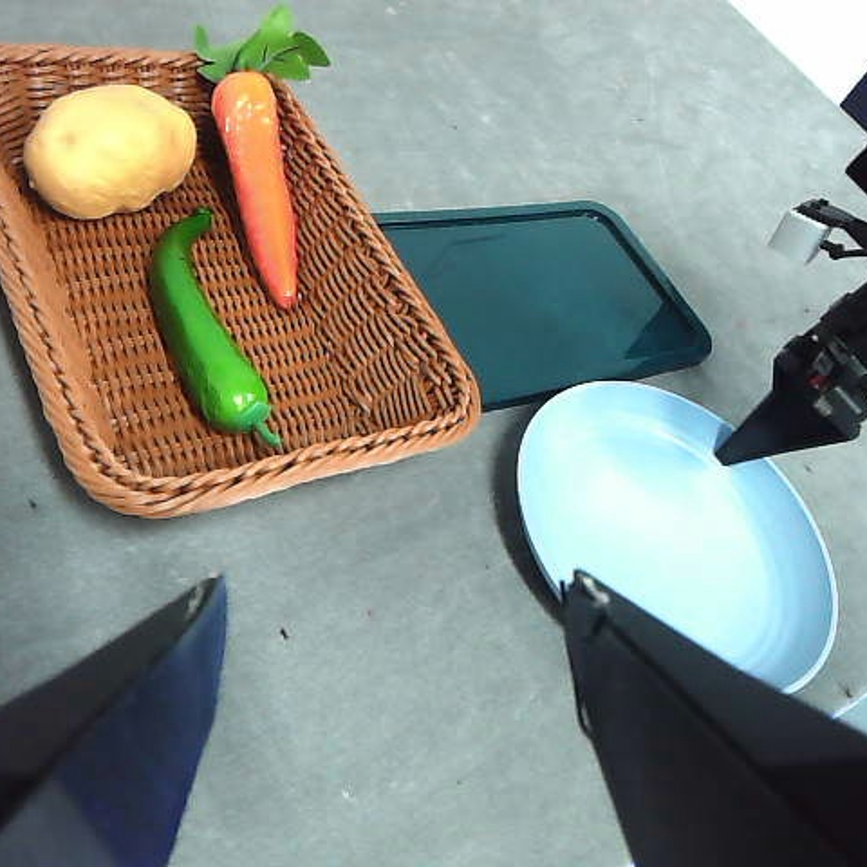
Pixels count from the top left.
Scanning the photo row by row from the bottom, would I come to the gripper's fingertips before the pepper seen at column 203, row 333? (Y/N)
Y.
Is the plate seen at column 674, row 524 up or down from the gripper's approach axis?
Down.
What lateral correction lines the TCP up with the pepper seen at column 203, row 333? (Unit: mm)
Left by 93 millimetres.
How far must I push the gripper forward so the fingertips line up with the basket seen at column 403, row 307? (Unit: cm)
Around 31.2 centimetres.
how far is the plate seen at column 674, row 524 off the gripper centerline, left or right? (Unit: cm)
Right by 16.2 centimetres.
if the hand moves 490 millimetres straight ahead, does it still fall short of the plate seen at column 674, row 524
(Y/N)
N.
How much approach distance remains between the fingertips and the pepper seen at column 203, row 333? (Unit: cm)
Around 26.7 centimetres.
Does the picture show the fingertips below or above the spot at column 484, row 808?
Above.
